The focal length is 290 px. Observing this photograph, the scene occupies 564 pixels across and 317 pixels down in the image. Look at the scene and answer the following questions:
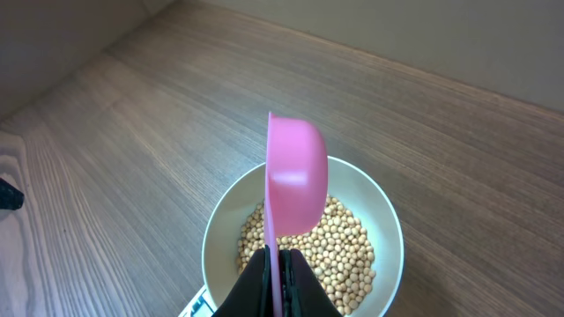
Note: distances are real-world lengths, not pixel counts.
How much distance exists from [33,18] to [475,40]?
0.862 m

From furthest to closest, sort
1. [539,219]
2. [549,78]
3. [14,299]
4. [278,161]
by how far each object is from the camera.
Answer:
1. [14,299]
2. [549,78]
3. [539,219]
4. [278,161]

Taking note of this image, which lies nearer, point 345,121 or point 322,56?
point 345,121

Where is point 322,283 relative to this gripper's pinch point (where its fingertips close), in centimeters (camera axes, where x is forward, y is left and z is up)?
(16.2, -3.9, -7.8)

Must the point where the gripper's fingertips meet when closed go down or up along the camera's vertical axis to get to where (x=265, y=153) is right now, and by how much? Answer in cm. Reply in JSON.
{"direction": "up", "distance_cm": 4.1}

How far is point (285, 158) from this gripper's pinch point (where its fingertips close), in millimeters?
37

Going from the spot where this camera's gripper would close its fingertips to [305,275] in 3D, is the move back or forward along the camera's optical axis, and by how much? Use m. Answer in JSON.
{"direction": "back", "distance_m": 0.022}

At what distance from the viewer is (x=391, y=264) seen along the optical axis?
22.8 centimetres

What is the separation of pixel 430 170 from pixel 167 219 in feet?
1.165

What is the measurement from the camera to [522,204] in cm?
30.1

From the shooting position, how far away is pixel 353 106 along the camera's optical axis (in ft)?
1.425

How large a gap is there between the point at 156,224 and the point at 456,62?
0.479 meters

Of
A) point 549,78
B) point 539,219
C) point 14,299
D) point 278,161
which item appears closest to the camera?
point 278,161

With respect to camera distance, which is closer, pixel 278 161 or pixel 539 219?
pixel 278 161

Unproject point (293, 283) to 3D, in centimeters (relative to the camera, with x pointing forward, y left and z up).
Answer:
(7.2, -0.4, -3.2)

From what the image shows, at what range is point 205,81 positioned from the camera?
56.5 cm

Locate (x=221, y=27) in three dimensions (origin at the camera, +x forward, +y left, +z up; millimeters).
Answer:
(671, 135, 307)

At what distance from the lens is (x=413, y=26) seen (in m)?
0.401

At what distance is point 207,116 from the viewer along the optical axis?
50.6 centimetres

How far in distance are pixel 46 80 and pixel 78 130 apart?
0.249 metres

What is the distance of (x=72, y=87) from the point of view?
0.692 m

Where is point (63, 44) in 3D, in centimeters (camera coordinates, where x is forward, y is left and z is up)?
(69.5, 52.9, 27.9)

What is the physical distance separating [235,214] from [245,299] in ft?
0.765

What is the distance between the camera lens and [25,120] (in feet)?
2.177

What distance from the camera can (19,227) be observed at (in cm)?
47.2

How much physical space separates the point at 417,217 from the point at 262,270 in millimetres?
296

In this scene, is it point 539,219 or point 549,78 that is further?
point 549,78
